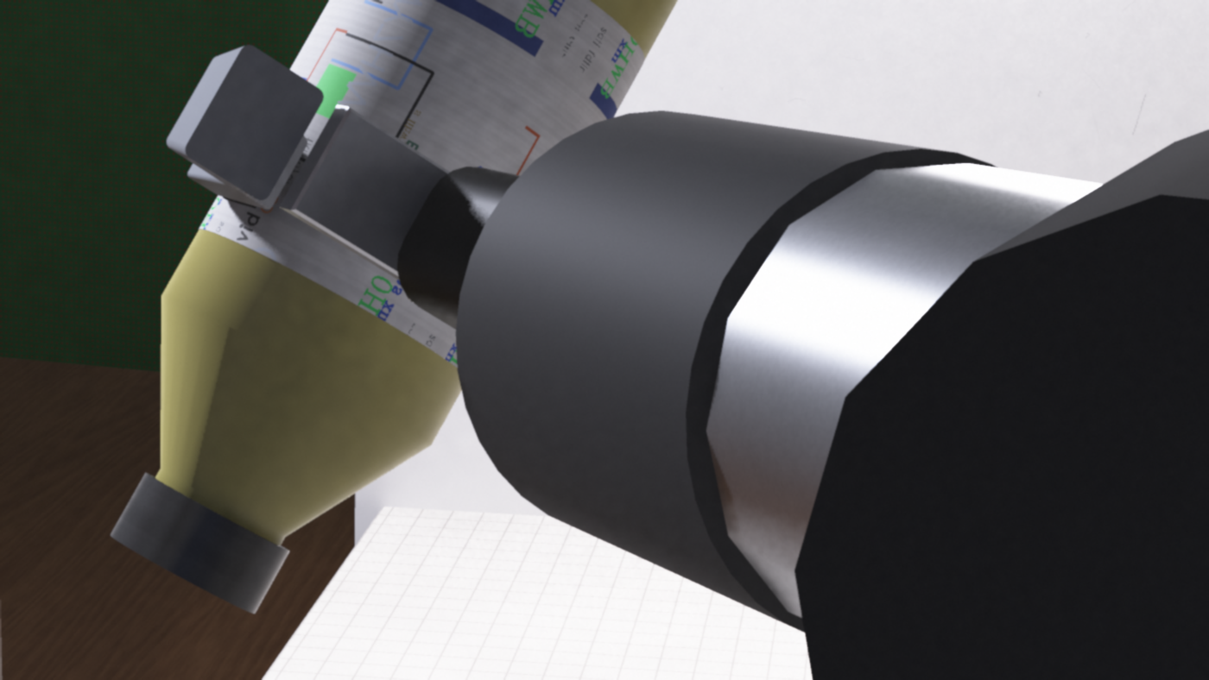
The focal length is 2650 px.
* **the bottle at column 321, row 325 vs point column 230, row 617 nearer camera:** The bottle at column 321, row 325
* **nearer of point column 793, row 162 and point column 982, row 570:** Point column 982, row 570
* **farther from viewpoint point column 10, row 562 vs point column 954, row 593:** Point column 10, row 562
* **camera depth of point column 642, row 354:** 33.4 centimeters
* **straight-line distance point column 954, row 593 to the bottle at column 321, row 325:** 23.4 centimeters
